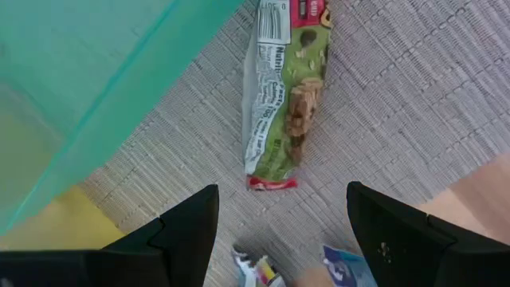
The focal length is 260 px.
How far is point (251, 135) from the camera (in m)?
0.136
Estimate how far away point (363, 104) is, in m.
0.139
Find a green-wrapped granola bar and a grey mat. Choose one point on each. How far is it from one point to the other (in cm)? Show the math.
Green-wrapped granola bar: at (283, 104), depth ≈ 12.5 cm
Grey mat: at (398, 88), depth ≈ 13.4 cm
Gap across the image ≈ 6.2 cm
Depth gap = 13.4 − 12.5 = 0.9 cm
Distance = √(gap across the image² + depth gap²) = √(6.2² + 0.9²) = 6.3 cm
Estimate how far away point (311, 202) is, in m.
0.160
